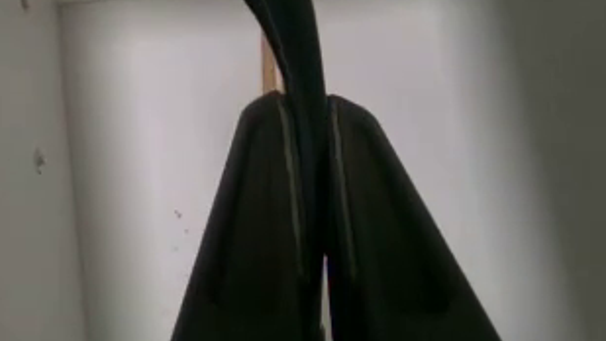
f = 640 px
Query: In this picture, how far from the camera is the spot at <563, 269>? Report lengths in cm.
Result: 28.9 cm
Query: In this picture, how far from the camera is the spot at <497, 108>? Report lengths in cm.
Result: 30.4 cm
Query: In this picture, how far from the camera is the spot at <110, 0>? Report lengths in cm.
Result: 30.2 cm
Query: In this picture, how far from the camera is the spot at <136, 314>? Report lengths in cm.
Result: 27.7 cm
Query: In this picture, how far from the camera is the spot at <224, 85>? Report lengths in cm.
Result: 29.9 cm
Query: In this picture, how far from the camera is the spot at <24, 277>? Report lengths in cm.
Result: 19.7 cm
